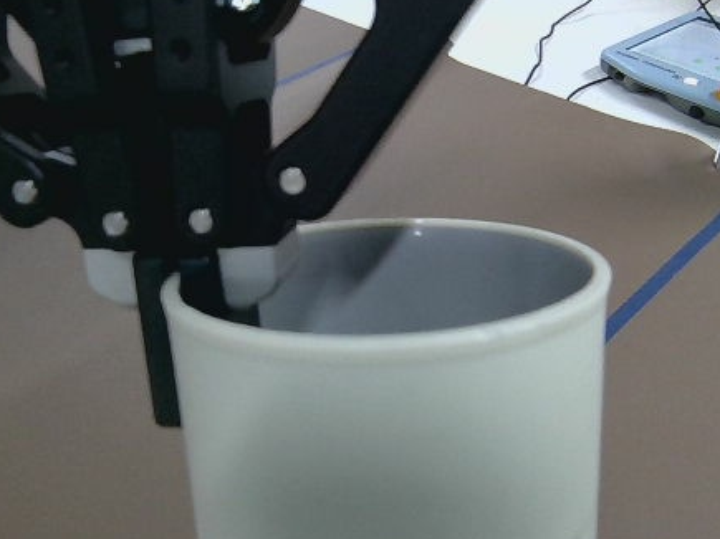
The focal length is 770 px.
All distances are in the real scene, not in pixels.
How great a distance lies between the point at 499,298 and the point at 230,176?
7.5 centimetres

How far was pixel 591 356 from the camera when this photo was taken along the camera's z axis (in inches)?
5.77

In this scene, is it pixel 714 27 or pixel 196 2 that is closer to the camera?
pixel 196 2

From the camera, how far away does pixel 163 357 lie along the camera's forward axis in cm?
16.9

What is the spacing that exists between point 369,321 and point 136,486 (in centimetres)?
23.2

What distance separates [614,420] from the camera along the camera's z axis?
0.411 meters

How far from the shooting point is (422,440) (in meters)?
0.134

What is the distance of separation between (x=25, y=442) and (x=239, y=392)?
0.310 m

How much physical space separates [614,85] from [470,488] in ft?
2.914

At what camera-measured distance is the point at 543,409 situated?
0.461ft

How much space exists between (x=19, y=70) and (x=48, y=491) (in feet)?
0.888

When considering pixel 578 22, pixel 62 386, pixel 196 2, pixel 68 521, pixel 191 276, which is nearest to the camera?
pixel 196 2

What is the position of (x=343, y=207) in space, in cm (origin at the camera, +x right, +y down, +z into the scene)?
(-1.2, -4.6, 56.7)

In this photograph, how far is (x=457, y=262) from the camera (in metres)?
0.195

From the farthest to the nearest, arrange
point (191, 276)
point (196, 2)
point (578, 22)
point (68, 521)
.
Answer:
point (578, 22) > point (68, 521) > point (191, 276) > point (196, 2)

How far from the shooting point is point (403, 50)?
13.5 cm

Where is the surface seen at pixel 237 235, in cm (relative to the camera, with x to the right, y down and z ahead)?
(-2.5, -0.7, 15.8)

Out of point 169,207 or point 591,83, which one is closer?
point 169,207

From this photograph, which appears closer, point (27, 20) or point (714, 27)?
point (27, 20)

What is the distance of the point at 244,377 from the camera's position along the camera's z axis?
0.452 feet

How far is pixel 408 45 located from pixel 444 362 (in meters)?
0.056

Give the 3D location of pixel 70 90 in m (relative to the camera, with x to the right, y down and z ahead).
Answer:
(-0.058, -0.036, 0.149)

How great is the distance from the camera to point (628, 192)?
57.6 centimetres
